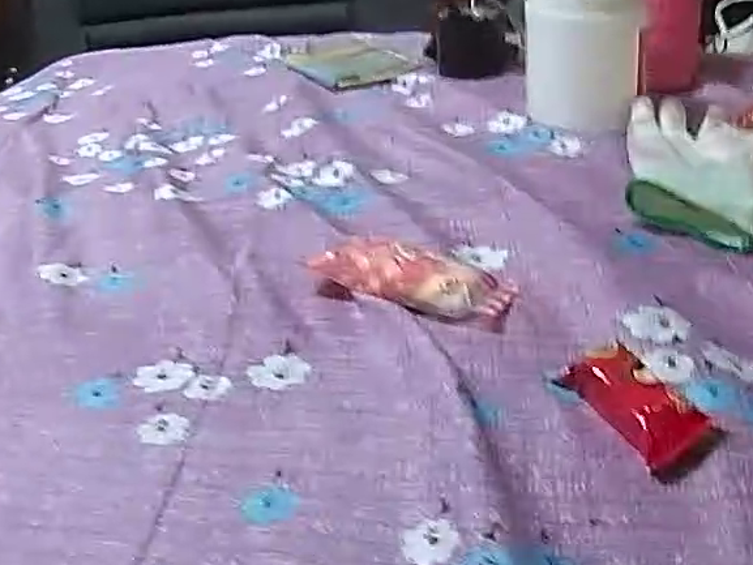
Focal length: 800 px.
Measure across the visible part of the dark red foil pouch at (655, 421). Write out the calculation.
Actual size: about 5.6 cm
Edges: (587, 355), (694, 459)
Size in pixels = sqrt((694 - 587)^2 + (459 - 355)^2) = 149 px
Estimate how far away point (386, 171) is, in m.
0.47
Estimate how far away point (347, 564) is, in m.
0.25
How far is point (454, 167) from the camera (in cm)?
46.5
